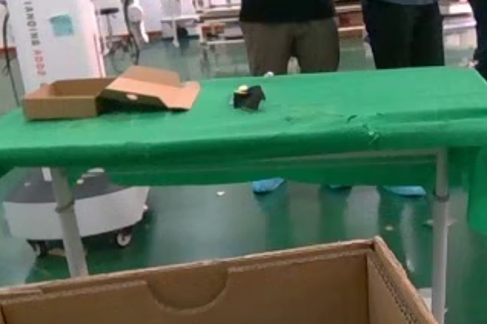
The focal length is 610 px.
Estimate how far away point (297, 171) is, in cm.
122.5
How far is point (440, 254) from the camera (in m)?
1.471
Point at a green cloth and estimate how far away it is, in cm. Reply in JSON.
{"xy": [366, 126], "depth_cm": 112.9}
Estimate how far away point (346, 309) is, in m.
0.377
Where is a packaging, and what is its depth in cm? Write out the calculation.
Pixel: (148, 88)
Endpoints: (26, 99), (199, 85)
Size in pixels = sqrt((199 - 26)^2 + (99 - 85)^2) = 174 px
True size ≈ 42.7 cm
Distance from the camera = focal length * true size / size in pixels = 610 * 42.7 / 174 = 149.7 cm
